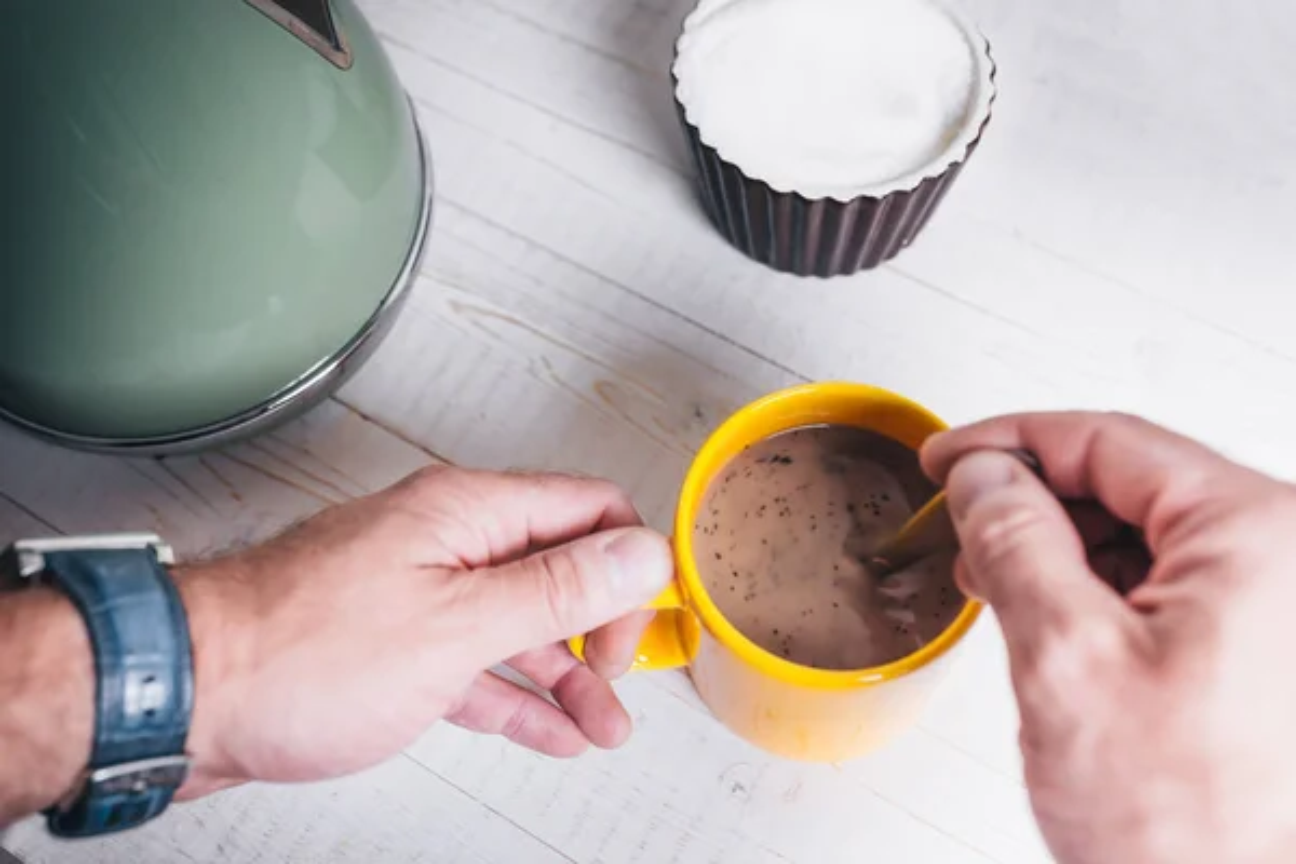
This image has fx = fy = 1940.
the yellow mug at (770, 677) physical width: 0.093 m
the blue leather strap at (128, 683) aperture needed: 0.022 m
depth at the watch buckle at (130, 778): 0.456 m
the watch buckle at (130, 778) overall length: 0.032 m
